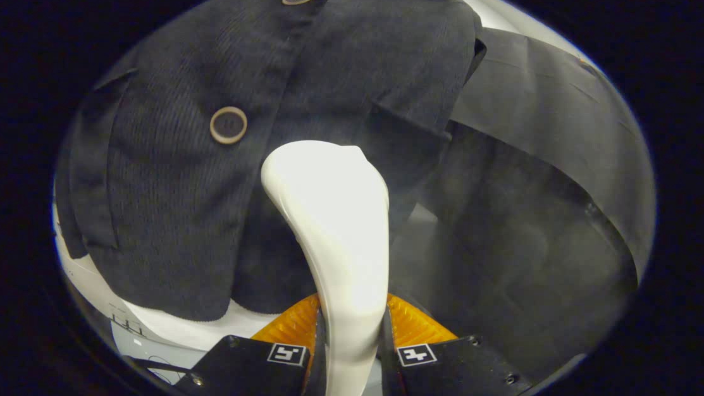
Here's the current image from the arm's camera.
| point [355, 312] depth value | 8.7 cm. |
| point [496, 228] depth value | 42.4 cm. |
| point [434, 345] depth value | 5.4 cm. |
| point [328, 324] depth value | 8.8 cm. |
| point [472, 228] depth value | 47.8 cm. |
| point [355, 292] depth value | 9.2 cm. |
